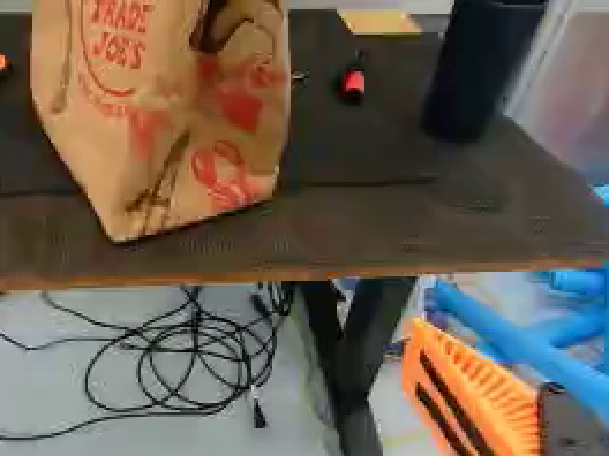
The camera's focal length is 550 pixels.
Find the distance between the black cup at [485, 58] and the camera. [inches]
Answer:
I'd estimate 25.1 in.
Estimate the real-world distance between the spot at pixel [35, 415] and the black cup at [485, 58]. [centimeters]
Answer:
Roughly 96.6 cm in a straight line.
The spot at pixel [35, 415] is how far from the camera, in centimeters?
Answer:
The spot at pixel [35, 415] sits about 99.5 cm away.
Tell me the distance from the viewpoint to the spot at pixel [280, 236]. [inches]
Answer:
I'd estimate 21.3 in.
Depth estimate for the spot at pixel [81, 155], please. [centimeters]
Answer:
Roughly 52.6 cm.
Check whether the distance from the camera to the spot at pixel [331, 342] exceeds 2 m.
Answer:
No.
